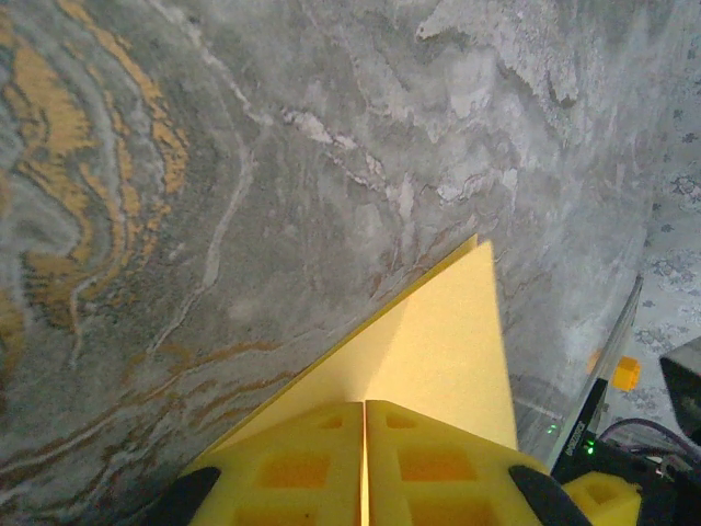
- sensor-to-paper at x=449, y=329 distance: 0.129 m
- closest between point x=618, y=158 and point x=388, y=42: point x=388, y=42
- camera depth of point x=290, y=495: 0.058 m
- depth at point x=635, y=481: 0.180 m
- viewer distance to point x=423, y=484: 0.059 m
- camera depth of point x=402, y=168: 0.092 m
